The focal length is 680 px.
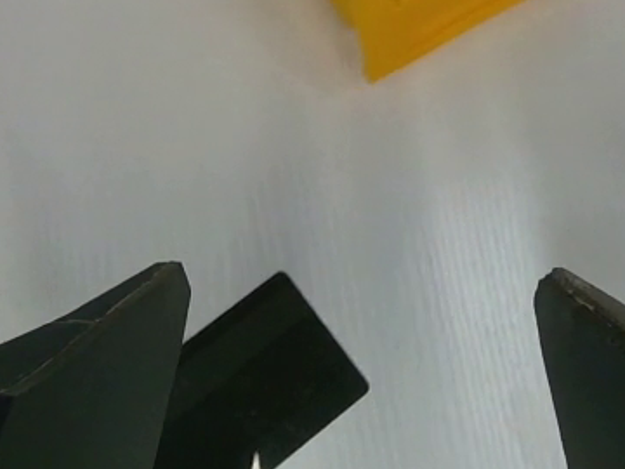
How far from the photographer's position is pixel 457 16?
0.719 ft

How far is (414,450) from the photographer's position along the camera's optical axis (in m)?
0.246

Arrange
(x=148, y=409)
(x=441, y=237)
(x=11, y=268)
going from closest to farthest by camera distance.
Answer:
(x=148, y=409), (x=11, y=268), (x=441, y=237)

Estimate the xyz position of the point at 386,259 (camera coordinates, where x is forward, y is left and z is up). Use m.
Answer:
(0.246, -0.027, -0.009)

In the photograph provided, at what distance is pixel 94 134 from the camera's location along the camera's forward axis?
233mm

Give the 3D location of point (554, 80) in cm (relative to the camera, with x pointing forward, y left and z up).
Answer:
(25.6, -9.5, 6.0)

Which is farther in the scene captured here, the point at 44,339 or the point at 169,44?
the point at 169,44

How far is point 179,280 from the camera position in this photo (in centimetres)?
14.5

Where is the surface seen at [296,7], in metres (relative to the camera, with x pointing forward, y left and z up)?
(0.243, 0.006, 0.082)

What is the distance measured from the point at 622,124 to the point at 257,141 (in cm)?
14.4

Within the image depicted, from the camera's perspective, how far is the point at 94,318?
111 millimetres

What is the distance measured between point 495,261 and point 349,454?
87 mm

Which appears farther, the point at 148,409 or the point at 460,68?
the point at 460,68

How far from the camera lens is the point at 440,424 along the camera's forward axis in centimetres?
24.7

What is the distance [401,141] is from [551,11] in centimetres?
8.1

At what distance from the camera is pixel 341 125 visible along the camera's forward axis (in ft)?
0.802

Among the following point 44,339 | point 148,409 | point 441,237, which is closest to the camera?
point 44,339

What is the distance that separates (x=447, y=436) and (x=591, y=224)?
98 millimetres

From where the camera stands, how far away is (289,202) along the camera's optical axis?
9.50 inches

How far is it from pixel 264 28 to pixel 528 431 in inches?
6.97

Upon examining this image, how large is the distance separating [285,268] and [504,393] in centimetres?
9.4

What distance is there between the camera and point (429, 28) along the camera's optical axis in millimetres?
216

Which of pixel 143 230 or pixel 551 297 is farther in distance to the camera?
pixel 143 230
